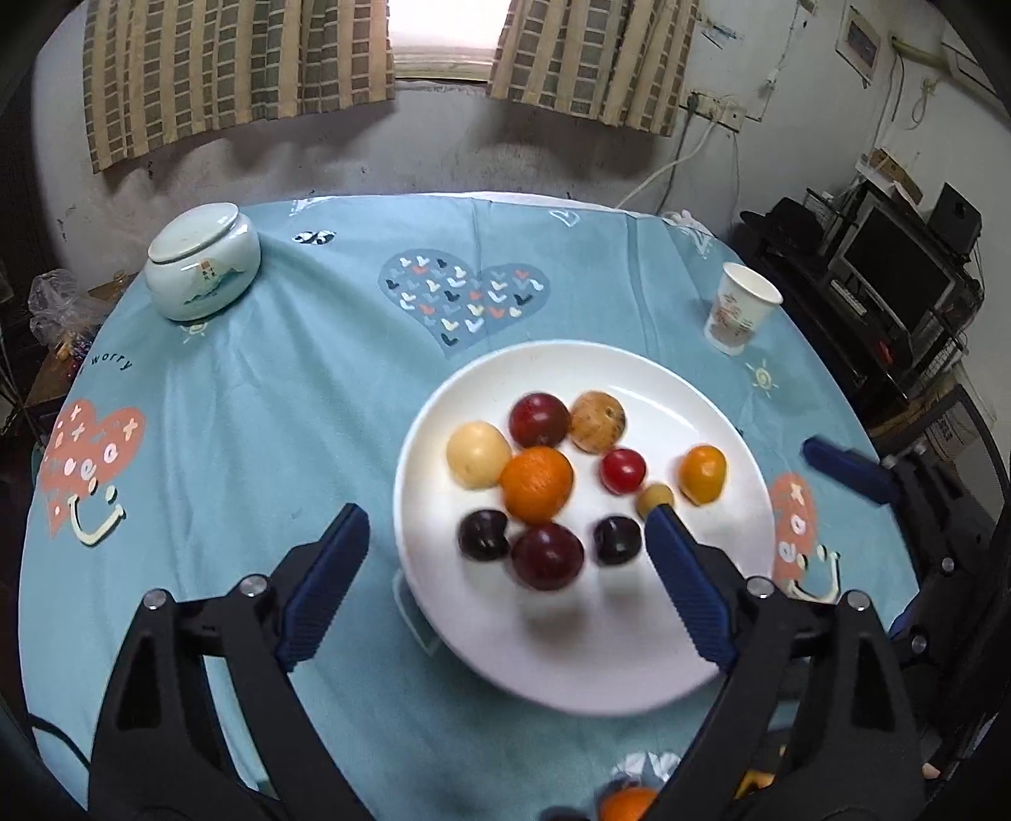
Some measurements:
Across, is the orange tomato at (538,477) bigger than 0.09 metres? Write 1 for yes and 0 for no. 0
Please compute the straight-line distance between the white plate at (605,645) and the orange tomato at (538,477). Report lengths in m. 0.109
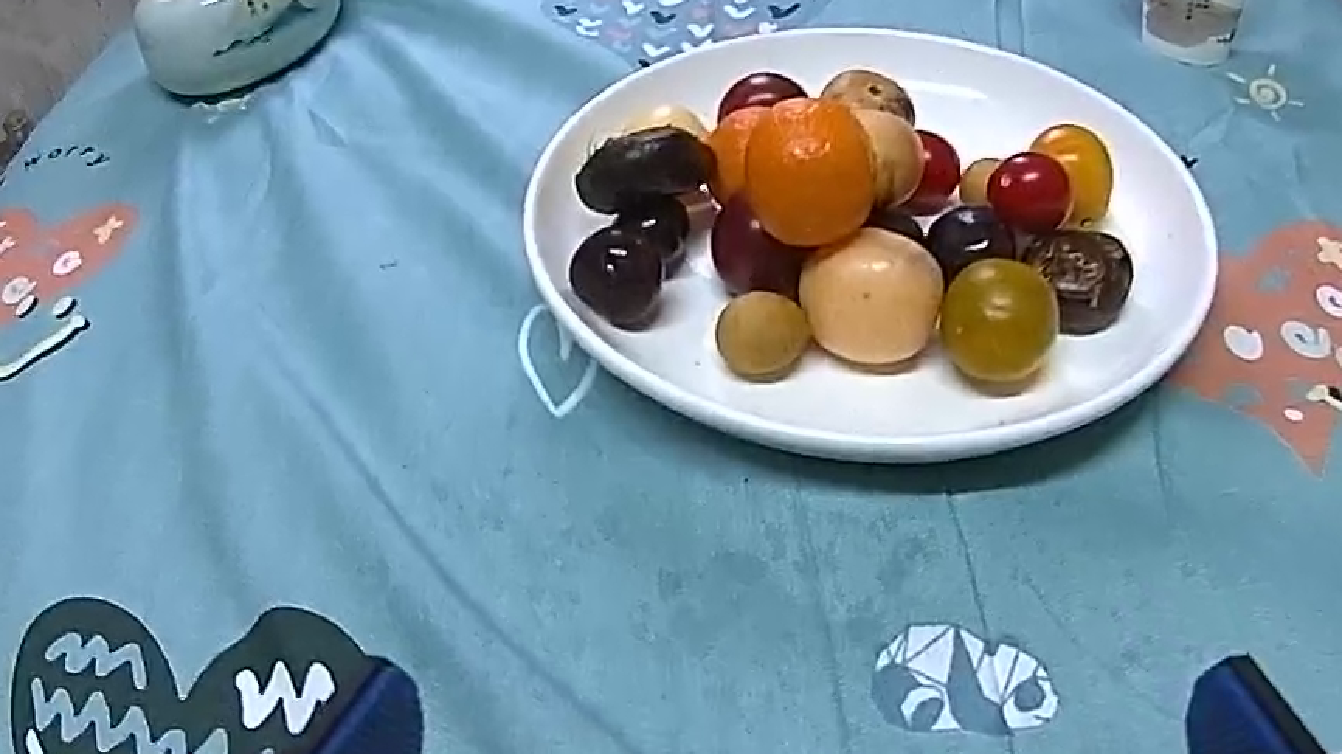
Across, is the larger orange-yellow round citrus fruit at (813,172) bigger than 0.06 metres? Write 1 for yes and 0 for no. 0
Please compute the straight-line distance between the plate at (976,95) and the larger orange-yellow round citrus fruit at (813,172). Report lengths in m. 0.173
